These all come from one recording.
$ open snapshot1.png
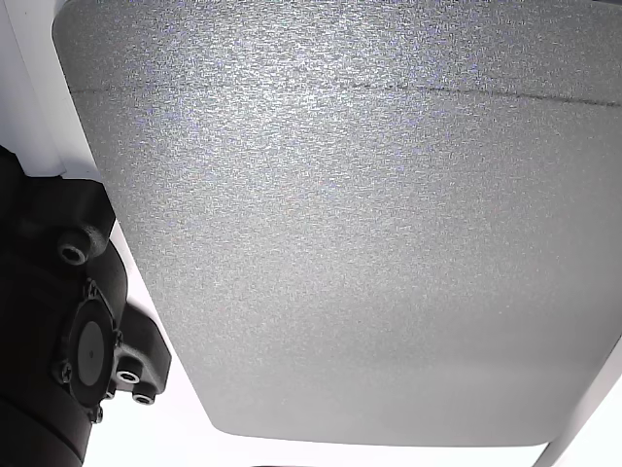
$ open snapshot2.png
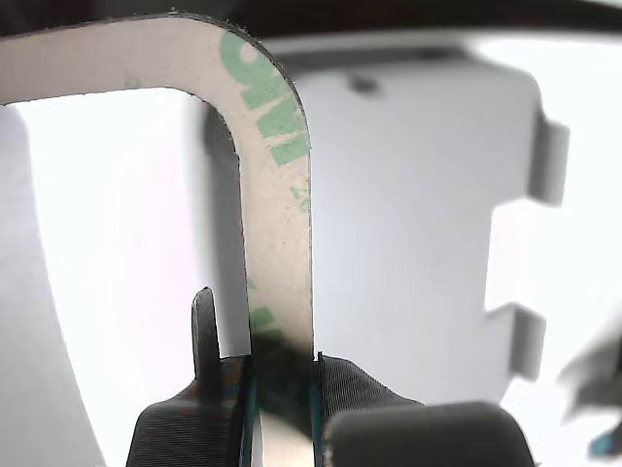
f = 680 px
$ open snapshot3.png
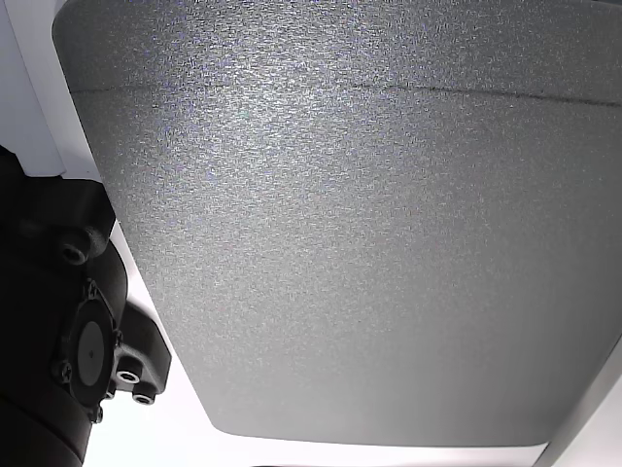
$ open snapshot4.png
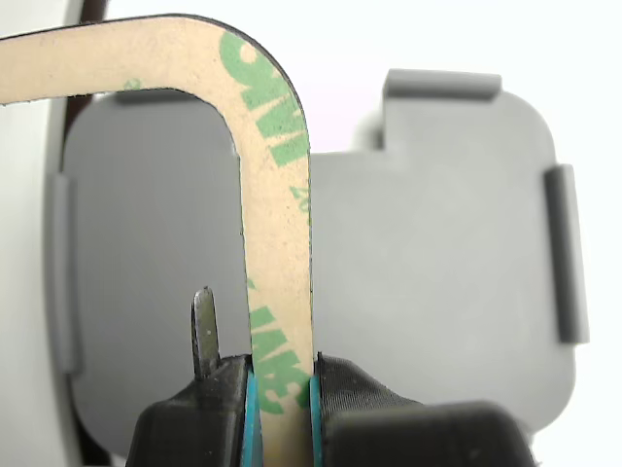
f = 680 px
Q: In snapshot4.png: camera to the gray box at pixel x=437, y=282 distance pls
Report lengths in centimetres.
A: 30.8 centimetres
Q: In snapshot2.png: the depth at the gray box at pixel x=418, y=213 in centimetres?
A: 32.9 centimetres
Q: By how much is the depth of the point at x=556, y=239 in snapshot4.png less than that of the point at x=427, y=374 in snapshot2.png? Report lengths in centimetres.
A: 8.4 centimetres
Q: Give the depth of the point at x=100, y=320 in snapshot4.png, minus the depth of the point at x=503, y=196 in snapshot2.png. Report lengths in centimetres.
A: -5.2 centimetres
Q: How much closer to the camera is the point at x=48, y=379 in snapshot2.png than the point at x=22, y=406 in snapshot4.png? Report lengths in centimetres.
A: 5.6 centimetres
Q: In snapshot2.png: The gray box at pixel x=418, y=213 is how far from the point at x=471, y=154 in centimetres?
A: 4.3 centimetres
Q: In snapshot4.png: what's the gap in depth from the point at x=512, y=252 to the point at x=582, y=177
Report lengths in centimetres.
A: 6.0 centimetres
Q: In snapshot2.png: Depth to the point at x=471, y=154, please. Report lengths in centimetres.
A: 33.4 centimetres
